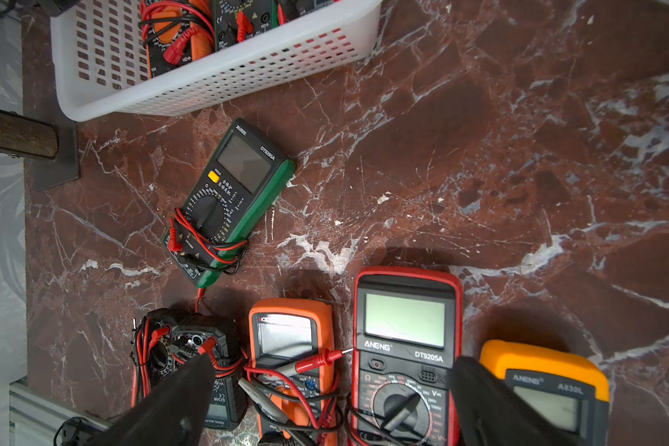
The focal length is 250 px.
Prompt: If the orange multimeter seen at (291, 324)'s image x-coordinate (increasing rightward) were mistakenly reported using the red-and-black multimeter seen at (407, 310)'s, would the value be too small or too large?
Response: too large

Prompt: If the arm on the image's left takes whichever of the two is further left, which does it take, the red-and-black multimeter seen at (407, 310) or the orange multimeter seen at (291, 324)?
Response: the orange multimeter

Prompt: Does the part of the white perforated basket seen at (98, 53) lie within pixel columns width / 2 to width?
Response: no

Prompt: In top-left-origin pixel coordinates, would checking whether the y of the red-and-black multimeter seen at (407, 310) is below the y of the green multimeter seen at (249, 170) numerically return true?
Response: no

